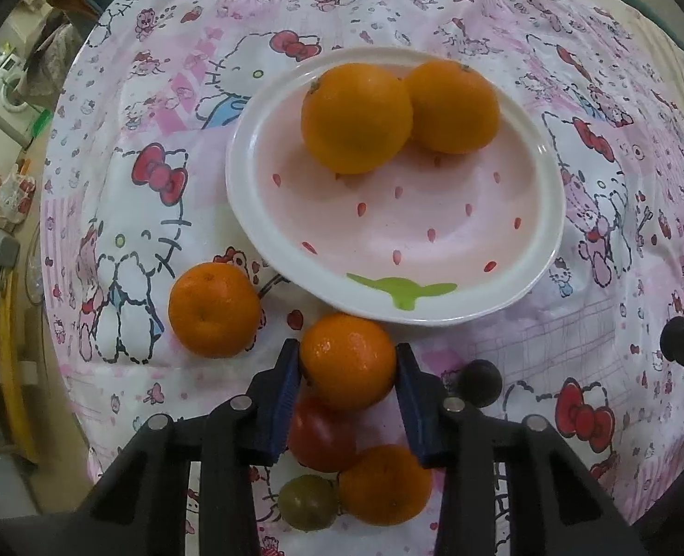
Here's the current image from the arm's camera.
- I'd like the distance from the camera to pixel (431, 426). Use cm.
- approximately 7.0 centimeters
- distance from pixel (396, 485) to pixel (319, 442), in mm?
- approximately 38 millimeters
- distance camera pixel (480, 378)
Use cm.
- approximately 12.1 centimeters
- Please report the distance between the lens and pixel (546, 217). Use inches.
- approximately 5.2 inches
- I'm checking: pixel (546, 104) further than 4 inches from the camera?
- yes
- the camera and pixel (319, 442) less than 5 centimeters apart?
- no
